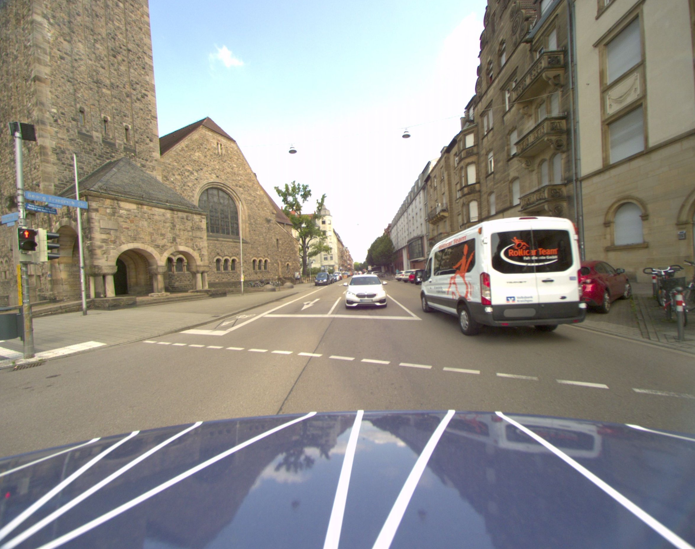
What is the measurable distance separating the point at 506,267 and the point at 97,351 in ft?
34.3

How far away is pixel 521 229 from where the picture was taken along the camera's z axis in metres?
4.27

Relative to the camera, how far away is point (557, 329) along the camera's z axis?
404cm

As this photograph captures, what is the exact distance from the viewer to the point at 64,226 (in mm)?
17277

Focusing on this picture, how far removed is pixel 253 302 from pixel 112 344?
30.4 feet

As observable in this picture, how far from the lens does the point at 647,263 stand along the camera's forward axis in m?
10.3

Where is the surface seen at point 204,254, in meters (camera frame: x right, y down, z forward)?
(-11.14, -1.60, 21.82)

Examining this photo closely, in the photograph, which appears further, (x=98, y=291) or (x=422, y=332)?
(x=98, y=291)

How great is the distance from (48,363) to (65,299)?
1621 centimetres

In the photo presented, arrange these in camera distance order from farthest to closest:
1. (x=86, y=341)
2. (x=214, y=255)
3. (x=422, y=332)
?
(x=214, y=255)
(x=86, y=341)
(x=422, y=332)

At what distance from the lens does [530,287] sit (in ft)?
13.7

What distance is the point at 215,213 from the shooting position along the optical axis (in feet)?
104

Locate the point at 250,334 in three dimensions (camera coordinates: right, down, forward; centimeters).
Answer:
(-302, 188, 861)

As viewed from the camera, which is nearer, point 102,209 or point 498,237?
point 498,237

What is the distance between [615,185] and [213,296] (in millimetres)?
24293

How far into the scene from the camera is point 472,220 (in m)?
25.6

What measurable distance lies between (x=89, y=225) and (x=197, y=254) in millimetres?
6329

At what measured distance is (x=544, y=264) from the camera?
4.18 metres

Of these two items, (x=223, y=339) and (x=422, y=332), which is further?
(x=223, y=339)

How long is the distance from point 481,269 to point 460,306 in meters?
1.43

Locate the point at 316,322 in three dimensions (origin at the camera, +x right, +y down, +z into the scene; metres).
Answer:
(-1.05, 1.69, 9.57)

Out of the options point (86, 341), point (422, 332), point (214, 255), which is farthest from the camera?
point (214, 255)

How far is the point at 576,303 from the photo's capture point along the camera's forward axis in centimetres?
411
